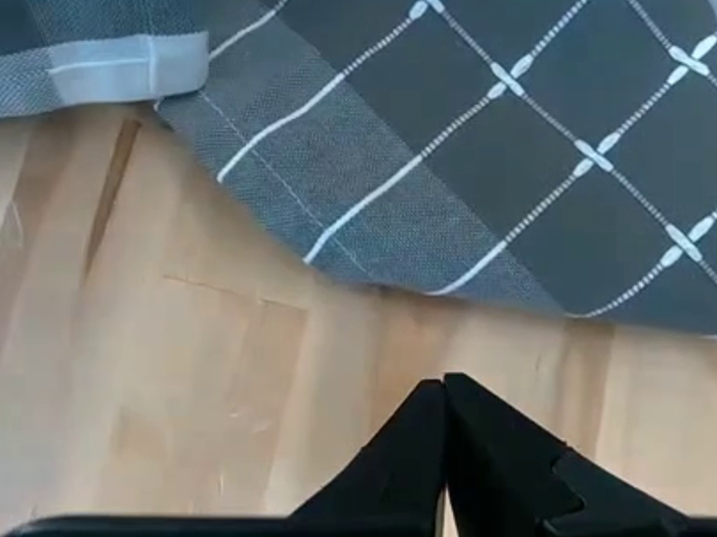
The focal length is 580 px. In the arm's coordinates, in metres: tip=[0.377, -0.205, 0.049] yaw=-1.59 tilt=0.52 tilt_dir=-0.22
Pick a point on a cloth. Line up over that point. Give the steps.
Cloth: pixel (482, 135)
Where the gripper would land: (413, 400)
Error right in the picture ≈ 0.016 m
Error up in the picture ≈ 0.068 m
Picture right, in the arm's axes = (cos(yaw), sin(yaw)) = (cos(-1.59), sin(-1.59)) = (-0.019, -1.000)
Picture up, in the arm's axes = (-sin(yaw), cos(yaw)) = (1.000, -0.019)
Move = error right × picture right + error up × picture up = 0.016 × (-0.019, -1.000) + 0.068 × (1.000, -0.019) = (0.068, -0.017) m
New position = tip + move = (0.377, -0.205) + (0.068, -0.017) = (0.445, -0.222) m
Distance to move = √(0.068² + (-0.017)²) = 0.070 m
Lined up already (within 0.02 m)? 0.070 ≥ 0.02, so no
